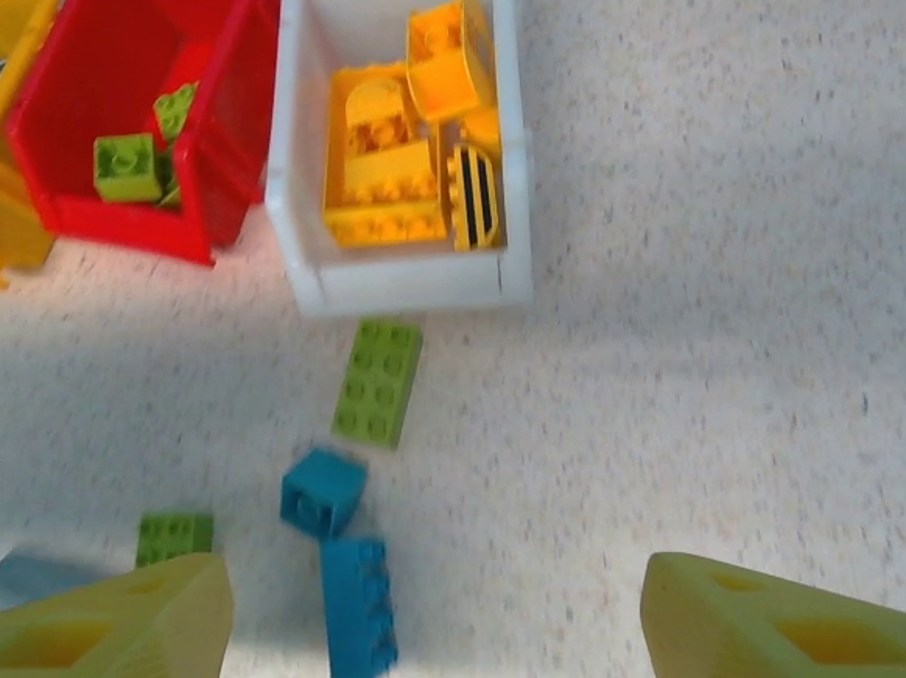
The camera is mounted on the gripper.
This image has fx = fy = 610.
Scanning the photo from top to bottom, do you reach the blue brick at (352, 565) before the yellow-orange lego at (449, 39)?
(A) no
(B) yes
-> A
Reading the photo right to left like a line of Arabic text, do you come to the red bin at (131, 39) after or before the photo's centre?
(A) before
(B) after
-> B
Would lifting the red bin at (131, 39) straight up in the picture leave it on the right side of the image?
(A) no
(B) yes
-> A
